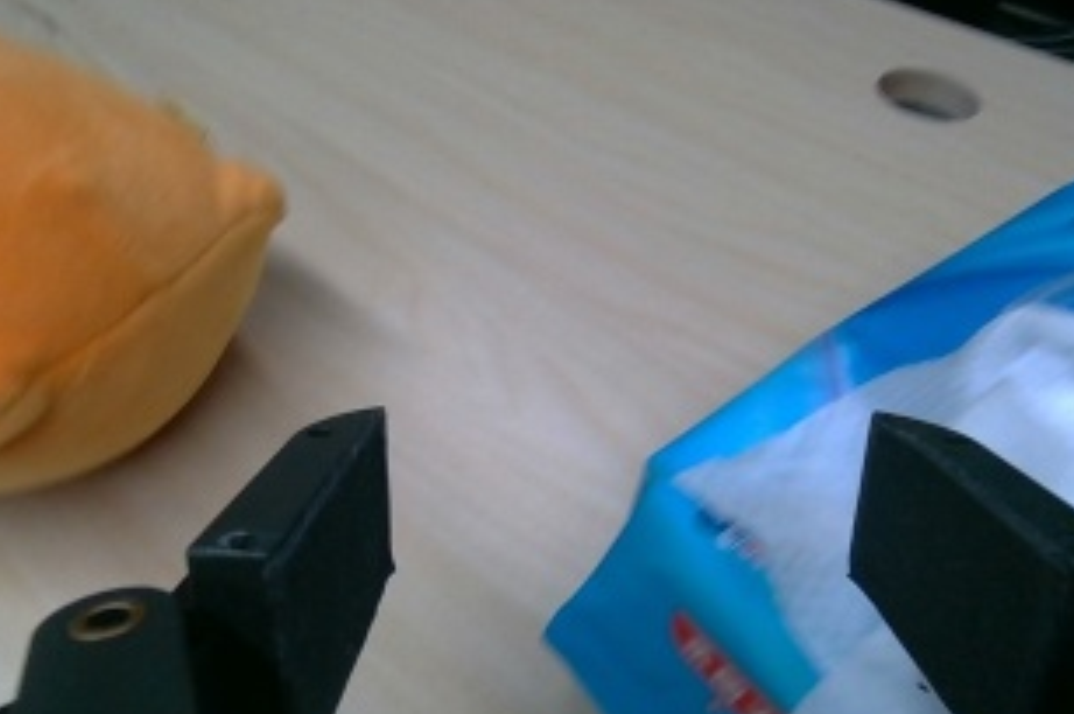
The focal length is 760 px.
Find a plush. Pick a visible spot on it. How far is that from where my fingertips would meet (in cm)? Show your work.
Where the fingertips would meet: pixel (607, 460), depth ≈ 11.2 cm
Plush: pixel (40, 229), depth ≈ 16.2 cm
Forward = object depth − fingertip depth = 16.2 − 11.2 = 5.0 cm
Right of the fingertips ≈ -11.8 cm
Down from the fingertips ≈ -4.6 cm
Straight-line distance = √(forward² + right² + down²) = √(5.0² + (-11.8)² + (-4.6)²) = 13.6 cm
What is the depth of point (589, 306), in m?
0.266
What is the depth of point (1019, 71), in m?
0.381
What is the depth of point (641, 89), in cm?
35.8
